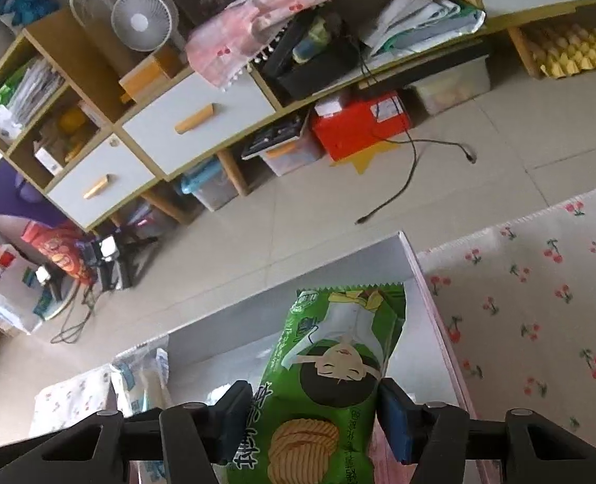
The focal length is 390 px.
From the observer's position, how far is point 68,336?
1.246 meters

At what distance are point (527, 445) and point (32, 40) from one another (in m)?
1.124

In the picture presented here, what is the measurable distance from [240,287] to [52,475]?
84.5cm

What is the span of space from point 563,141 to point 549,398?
28.34 inches

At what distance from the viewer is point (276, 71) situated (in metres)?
0.831

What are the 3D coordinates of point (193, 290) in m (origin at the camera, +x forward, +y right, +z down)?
(0.988, -0.272, 0.121)

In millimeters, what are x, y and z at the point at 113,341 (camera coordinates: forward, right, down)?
(1041, -548, 279)

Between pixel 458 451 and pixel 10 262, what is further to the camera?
pixel 10 262

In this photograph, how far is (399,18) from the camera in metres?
0.765

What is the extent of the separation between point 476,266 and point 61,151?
47.61 inches

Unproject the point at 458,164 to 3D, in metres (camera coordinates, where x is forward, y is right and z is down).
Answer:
(0.772, 0.336, -0.171)

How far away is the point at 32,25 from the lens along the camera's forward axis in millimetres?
722

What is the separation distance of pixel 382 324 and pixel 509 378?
10.2cm

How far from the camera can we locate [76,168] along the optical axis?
1004 mm

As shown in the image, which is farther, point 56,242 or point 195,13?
point 56,242

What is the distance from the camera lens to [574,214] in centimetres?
21.7

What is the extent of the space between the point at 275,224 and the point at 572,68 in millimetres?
887

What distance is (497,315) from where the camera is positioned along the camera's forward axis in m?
0.207

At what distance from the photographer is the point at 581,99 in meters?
0.707

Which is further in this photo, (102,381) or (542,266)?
(102,381)

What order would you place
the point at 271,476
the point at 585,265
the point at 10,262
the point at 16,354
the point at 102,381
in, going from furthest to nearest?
the point at 16,354, the point at 10,262, the point at 102,381, the point at 585,265, the point at 271,476

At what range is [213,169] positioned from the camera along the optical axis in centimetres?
108.4

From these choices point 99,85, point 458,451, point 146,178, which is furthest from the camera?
point 146,178
